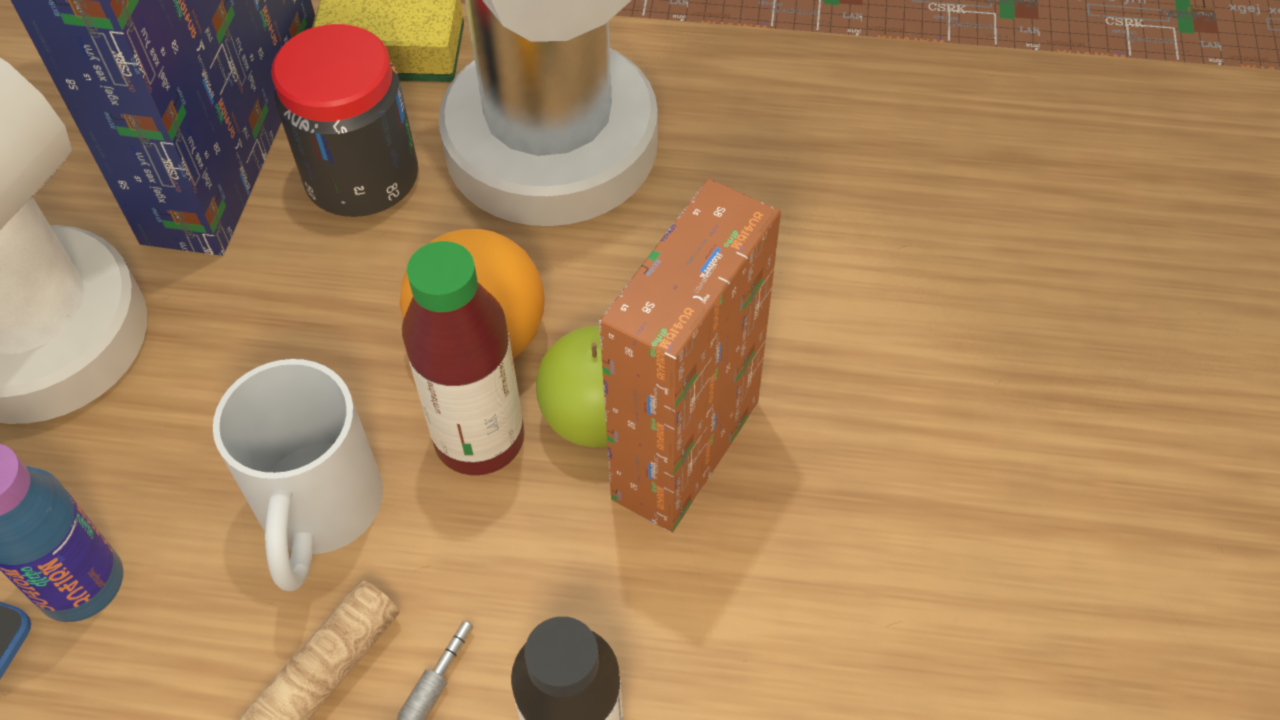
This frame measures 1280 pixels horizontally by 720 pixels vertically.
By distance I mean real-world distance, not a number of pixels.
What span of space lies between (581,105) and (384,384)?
0.192m

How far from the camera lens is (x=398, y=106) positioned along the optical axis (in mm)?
747

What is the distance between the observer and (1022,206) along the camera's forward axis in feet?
2.595

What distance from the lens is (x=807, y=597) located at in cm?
65.5

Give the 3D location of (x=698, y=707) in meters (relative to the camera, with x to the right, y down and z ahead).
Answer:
(0.028, 0.164, 0.625)

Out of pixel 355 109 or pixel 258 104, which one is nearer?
pixel 355 109

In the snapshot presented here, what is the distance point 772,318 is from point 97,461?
374mm

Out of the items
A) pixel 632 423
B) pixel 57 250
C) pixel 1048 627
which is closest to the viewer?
pixel 632 423

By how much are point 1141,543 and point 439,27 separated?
1.683ft

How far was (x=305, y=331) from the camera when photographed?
29.43 inches

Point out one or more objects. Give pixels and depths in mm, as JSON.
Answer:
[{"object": "bottle", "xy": [461, 361], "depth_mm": 608}, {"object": "sponge", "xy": [406, 32], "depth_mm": 832}]

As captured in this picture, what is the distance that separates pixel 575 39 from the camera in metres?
0.706

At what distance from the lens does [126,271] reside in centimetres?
73.2

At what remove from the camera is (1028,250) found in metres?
0.773

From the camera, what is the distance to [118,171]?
725mm

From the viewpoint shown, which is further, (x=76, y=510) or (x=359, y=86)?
(x=359, y=86)

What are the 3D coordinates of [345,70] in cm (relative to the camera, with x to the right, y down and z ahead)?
(-16.1, -15.9, 72.5)

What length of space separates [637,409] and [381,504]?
0.172 meters
